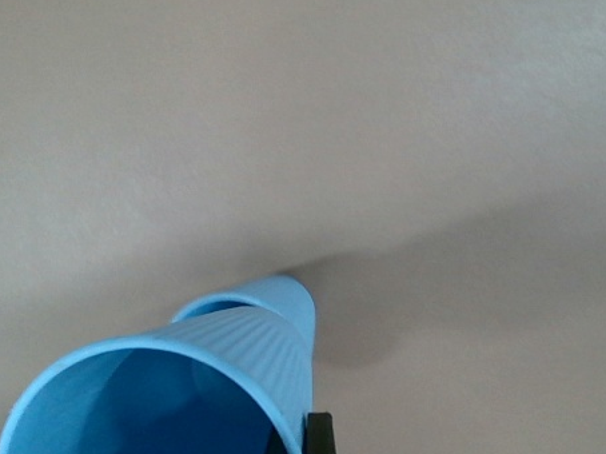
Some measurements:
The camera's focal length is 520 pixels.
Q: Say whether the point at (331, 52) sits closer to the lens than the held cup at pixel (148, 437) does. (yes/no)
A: No.
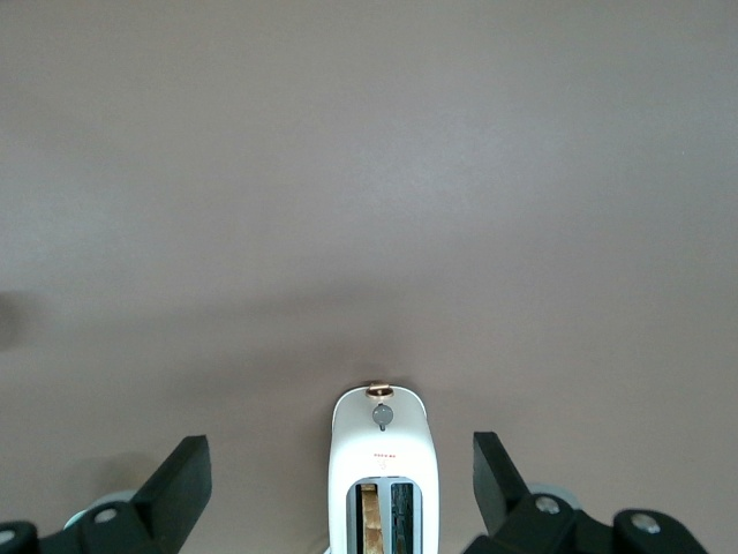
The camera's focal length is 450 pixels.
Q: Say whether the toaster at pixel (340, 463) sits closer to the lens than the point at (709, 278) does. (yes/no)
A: Yes.
